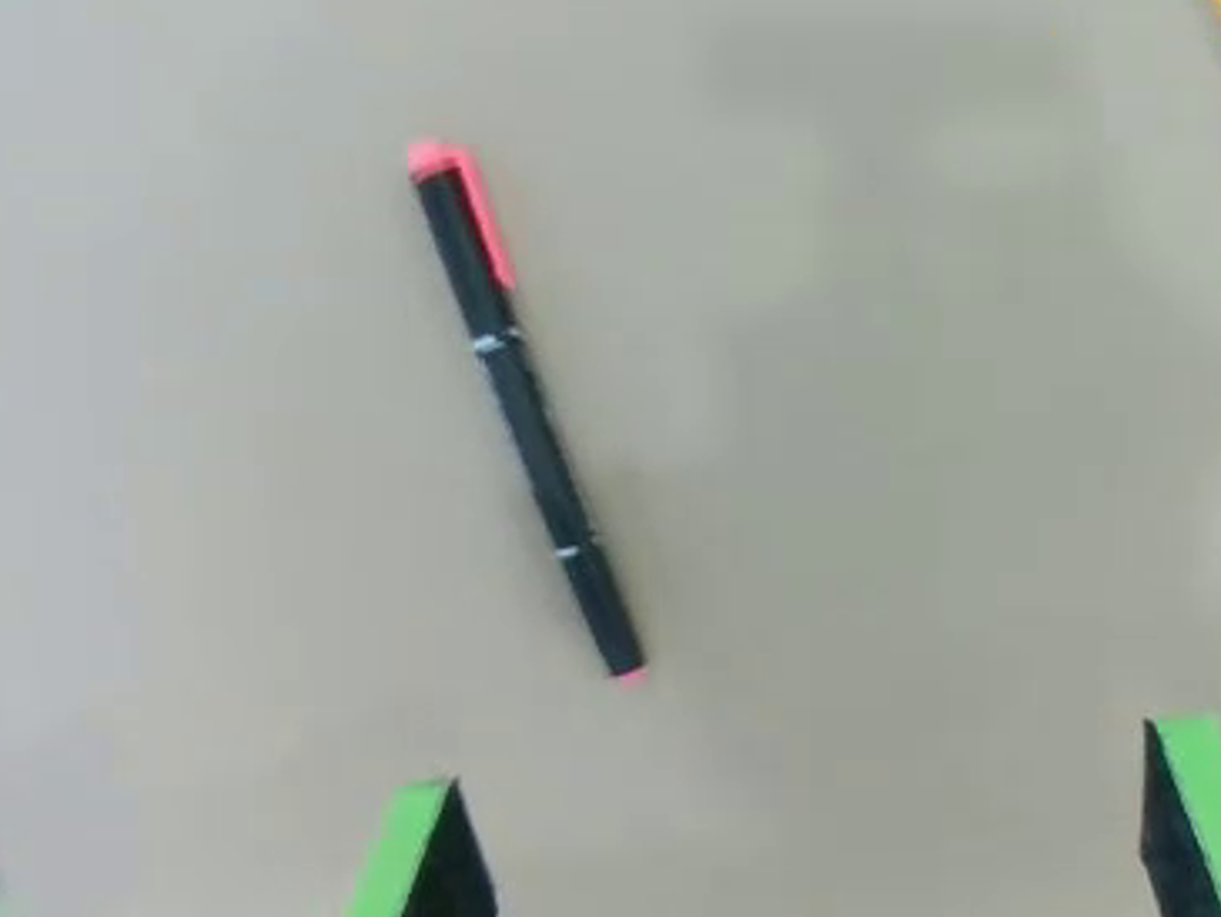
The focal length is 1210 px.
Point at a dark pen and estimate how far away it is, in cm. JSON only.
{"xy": [443, 175], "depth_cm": 26.9}
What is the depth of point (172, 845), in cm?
32.1
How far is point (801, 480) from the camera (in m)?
0.281
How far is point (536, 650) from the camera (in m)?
0.295
